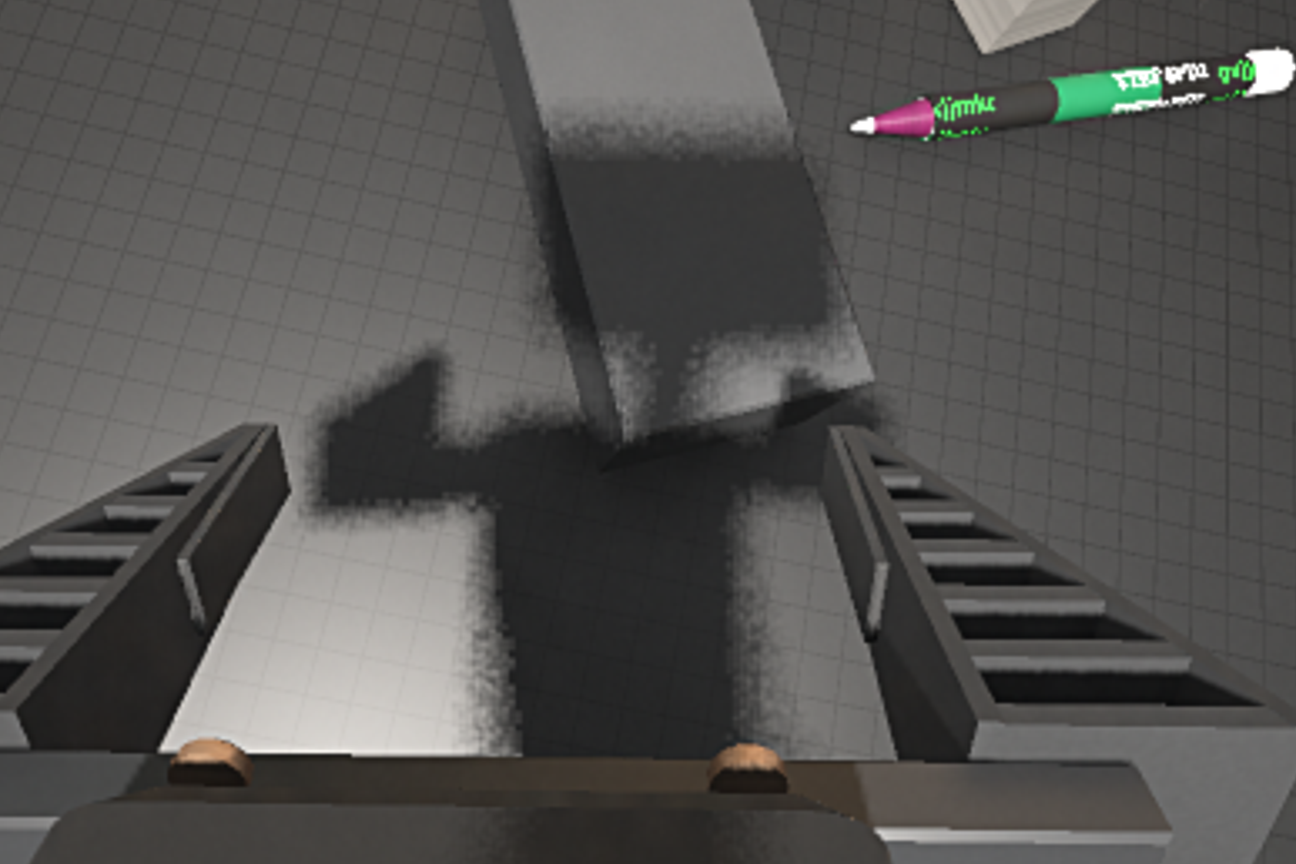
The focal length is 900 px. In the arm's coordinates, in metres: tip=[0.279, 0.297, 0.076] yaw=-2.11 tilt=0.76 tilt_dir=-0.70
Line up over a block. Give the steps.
Block: pixel (658, 152)
Where the gripper would land if lowered vertically: (529, 516)
Gap right in the picture: about 0.020 m
Gap up in the picture: about 0.061 m
Picture right, in the arm's axes = (cos(yaw), sin(yaw)) = (cos(-2.11), sin(-2.11)) = (-0.513, -0.858)
Picture up, in the arm's axes = (-sin(yaw), cos(yaw)) = (0.858, -0.513)
Move = gap right * picture right + gap up * picture up = 0.020 * (-0.513, -0.858) + 0.061 * (0.858, -0.513) = (0.042, -0.048) m
Target = tip + move = (0.279, 0.297) + (0.042, -0.048) = (0.321, 0.249) m
Distance to move = sqrt(0.042^2 + (-0.048)^2) = 0.064 m
Lined up already (within 0.02 m)? 0.064 >= 0.02, so no
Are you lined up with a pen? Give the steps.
Pen: pixel (1086, 95)
Where the gripper would land if lowered vertically: (529, 516)
Gap right in the picture: about 0.131 m
Gap up in the picture: about 0.102 m
Picture right, in the arm's axes = (cos(yaw), sin(yaw)) = (cos(-2.11), sin(-2.11)) = (-0.513, -0.858)
Picture up, in the arm's axes = (-sin(yaw), cos(yaw)) = (0.858, -0.513)
Move = gap right * picture right + gap up * picture up = 0.131 * (-0.513, -0.858) + 0.102 * (0.858, -0.513) = (0.020, -0.165) m
Target = tip + move = (0.279, 0.297) + (0.020, -0.165) = (0.299, 0.132) m
Distance to move = sqrt(0.020^2 + (-0.165)^2) = 0.166 m
Lined up (within 0.02 m)? 0.166 >= 0.02, so no
